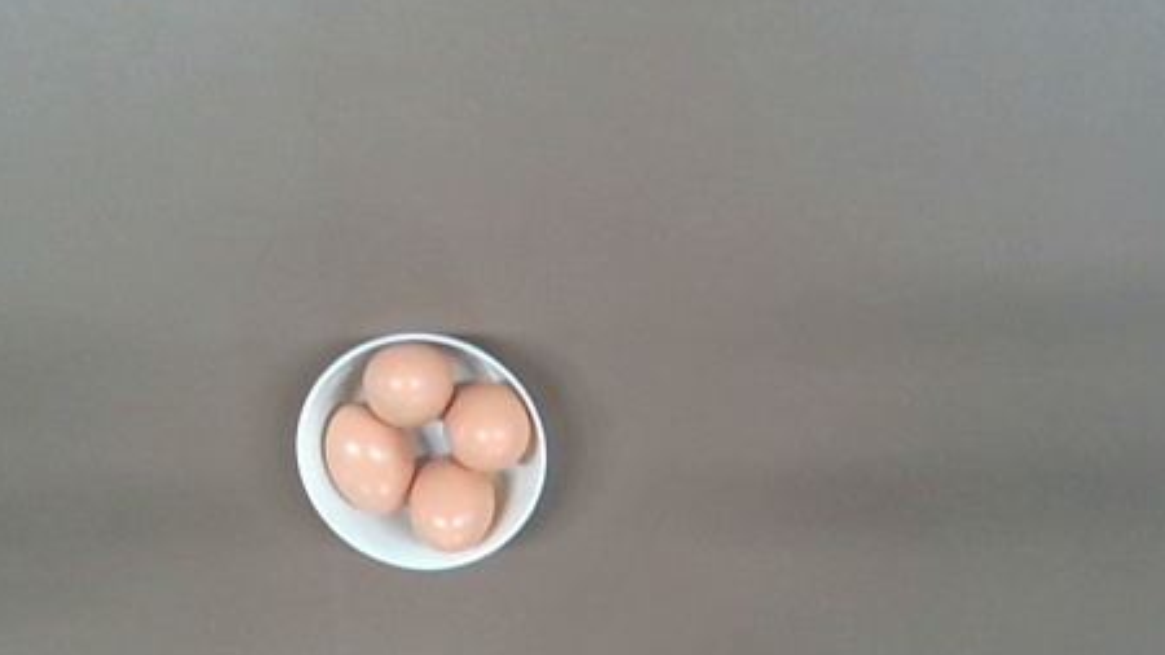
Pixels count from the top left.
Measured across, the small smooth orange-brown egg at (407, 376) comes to 4.1 cm.
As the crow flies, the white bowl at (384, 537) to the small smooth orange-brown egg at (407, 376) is 9.1 cm.
